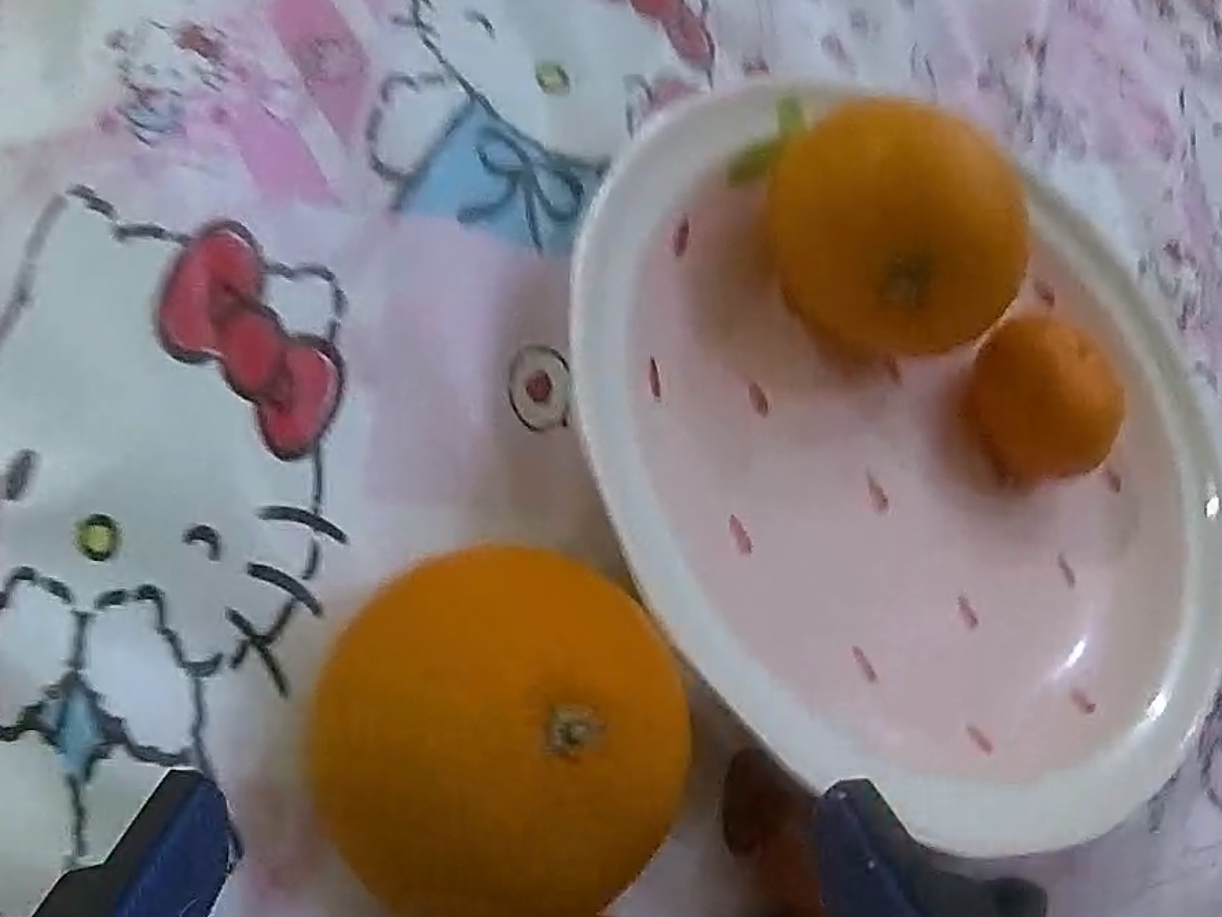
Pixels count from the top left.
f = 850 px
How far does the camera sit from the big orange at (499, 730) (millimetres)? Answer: 111 mm
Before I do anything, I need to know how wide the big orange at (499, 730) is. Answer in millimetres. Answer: 60 mm
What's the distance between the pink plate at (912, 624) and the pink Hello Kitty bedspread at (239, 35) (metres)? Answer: 0.206 m
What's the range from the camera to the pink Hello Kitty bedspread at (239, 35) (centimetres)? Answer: 15.9 cm
